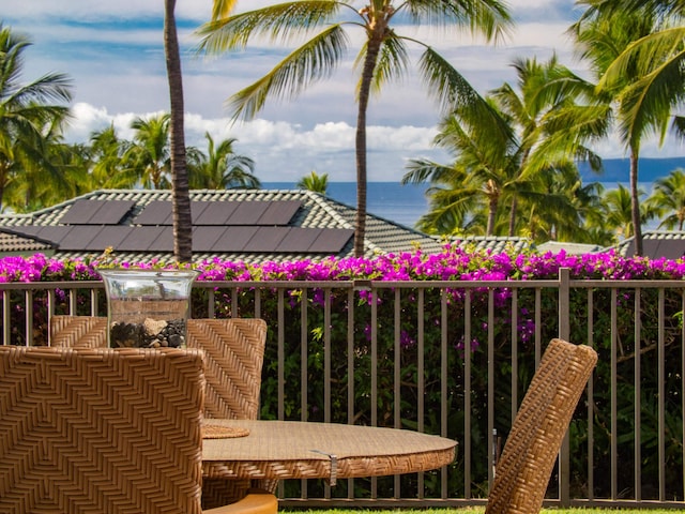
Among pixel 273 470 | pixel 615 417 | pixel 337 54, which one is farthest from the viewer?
pixel 337 54

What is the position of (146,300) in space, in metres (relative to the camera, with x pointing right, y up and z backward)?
(-0.56, -0.12, -2.92)

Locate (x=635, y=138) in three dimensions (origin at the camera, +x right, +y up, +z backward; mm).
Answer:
(5948, 2403, -20656)

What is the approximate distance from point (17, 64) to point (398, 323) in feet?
120

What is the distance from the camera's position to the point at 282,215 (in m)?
29.1

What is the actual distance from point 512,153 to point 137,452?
39611 millimetres

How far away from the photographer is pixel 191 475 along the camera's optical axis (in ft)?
6.96

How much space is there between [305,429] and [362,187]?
1964 cm

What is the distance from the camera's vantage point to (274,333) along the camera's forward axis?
19.7ft

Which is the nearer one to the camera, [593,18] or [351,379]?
[351,379]

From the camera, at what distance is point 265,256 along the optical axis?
27.8m

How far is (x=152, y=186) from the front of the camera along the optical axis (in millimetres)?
54344

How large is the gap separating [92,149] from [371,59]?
4112 centimetres

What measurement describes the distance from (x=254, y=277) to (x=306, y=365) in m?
0.64

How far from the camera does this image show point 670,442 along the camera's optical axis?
6004 millimetres

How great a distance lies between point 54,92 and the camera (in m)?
38.4

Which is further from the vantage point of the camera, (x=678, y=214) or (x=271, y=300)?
(x=678, y=214)

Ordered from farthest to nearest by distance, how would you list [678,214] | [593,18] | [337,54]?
[678,214] → [593,18] → [337,54]

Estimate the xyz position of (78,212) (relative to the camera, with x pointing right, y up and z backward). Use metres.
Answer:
(-8.15, 1.37, -31.39)

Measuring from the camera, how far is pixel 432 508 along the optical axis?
566 centimetres

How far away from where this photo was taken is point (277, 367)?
5.92m

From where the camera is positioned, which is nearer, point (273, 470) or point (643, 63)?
point (273, 470)

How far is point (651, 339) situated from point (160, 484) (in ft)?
14.9
